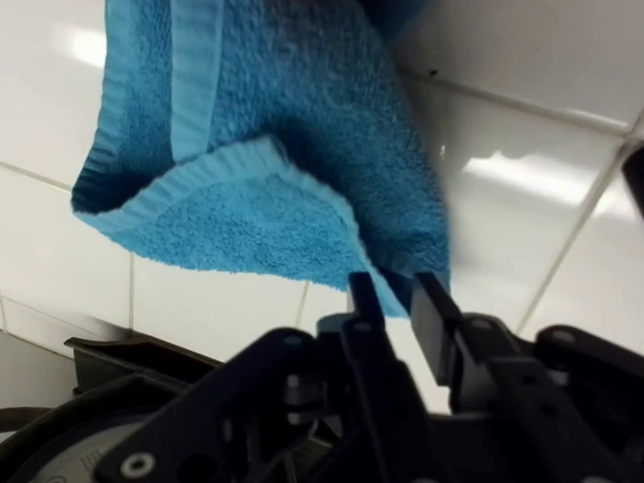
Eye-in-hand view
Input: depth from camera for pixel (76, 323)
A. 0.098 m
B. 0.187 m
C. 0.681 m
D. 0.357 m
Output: D. 0.357 m
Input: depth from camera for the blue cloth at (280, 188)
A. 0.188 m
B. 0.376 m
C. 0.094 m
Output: A. 0.188 m
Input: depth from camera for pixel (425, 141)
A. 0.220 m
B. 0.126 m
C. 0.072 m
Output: A. 0.220 m
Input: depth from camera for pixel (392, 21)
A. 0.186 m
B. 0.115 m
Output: A. 0.186 m
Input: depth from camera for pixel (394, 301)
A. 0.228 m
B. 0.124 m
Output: A. 0.228 m
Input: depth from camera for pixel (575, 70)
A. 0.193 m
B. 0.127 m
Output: A. 0.193 m
